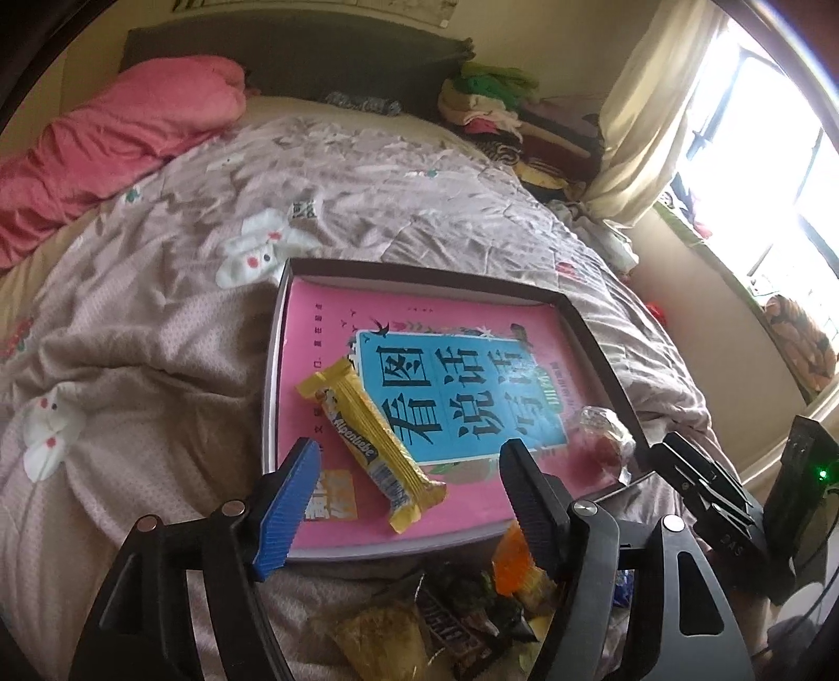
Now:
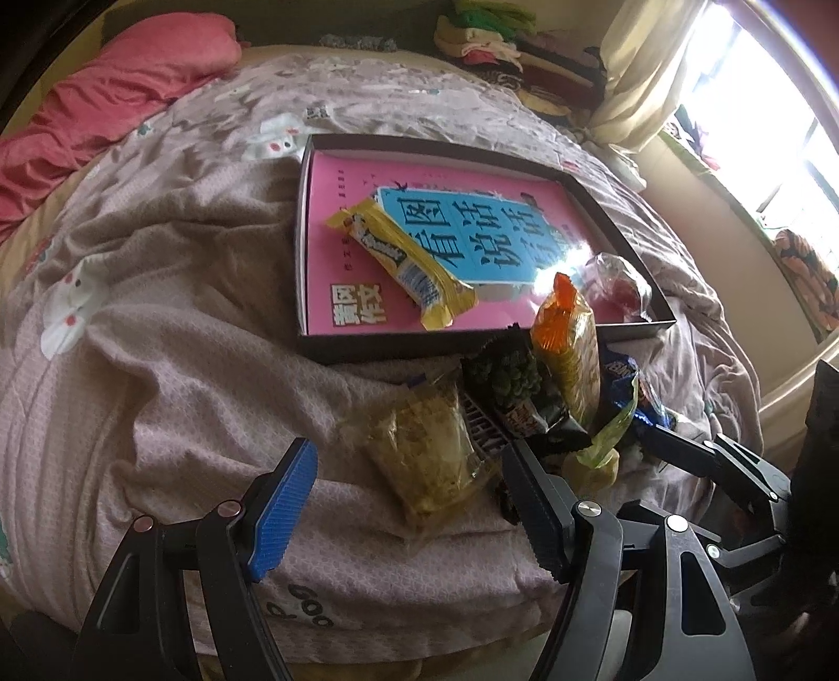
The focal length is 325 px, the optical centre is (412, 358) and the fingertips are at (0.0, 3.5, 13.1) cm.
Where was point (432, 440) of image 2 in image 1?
[390, 649]
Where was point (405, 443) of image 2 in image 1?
[367, 647]
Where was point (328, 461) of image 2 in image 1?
[301, 649]
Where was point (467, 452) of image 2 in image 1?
[422, 655]
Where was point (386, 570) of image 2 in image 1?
out of view
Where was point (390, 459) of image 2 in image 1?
[354, 655]
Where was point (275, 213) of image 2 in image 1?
[243, 382]
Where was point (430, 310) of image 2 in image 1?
[398, 512]
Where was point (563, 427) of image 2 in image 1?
[513, 630]
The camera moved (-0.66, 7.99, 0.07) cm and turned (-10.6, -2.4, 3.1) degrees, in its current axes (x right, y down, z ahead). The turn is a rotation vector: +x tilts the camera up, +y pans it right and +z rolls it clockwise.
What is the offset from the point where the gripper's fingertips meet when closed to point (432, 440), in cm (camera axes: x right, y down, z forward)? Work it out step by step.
Same point in image 1: (390, 649)
Lens distortion: too large to triangulate
Estimated depth ≈ 12.8 cm
Right of the camera = (x - centre x) · depth / focal length = (432 - 412) · 12.8 / 325 = 0.8 cm
Down from the camera = (y - centre y) · depth / focal length = (440 - 358) · 12.8 / 325 = 3.2 cm
From the fingertips = (right, down, depth) - fingertips = (0.8, 3.2, 12.8) - (0.0, 3.5, 13.1) = (0.8, -0.3, -0.3) cm
Between the fingers? yes
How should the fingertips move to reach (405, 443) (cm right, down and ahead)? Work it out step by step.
Same point in image 1: (367, 647)
Lens distortion: too large to triangulate
Estimated depth ≈ 12.9 cm
Right of the camera = (x - centre x) · depth / focal length = (405 - 412) · 12.9 / 325 = -0.3 cm
Down from the camera = (y - centre y) · depth / focal length = (443 - 358) · 12.9 / 325 = 3.4 cm
From the fingertips = (right, down, depth) - fingertips = (-0.3, 3.4, 12.9) - (0.0, 3.5, 13.1) = (-0.3, -0.1, -0.2) cm
Between the fingers? yes
